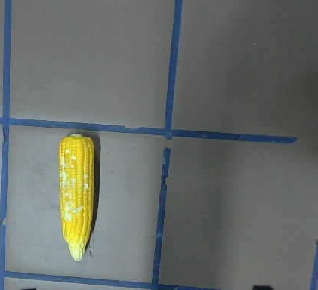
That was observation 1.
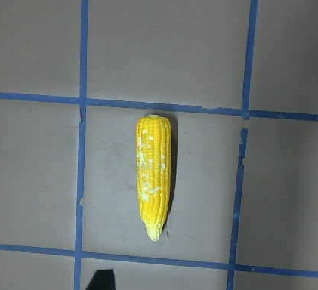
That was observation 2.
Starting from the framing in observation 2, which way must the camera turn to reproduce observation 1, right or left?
right
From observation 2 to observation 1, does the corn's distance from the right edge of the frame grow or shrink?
grow
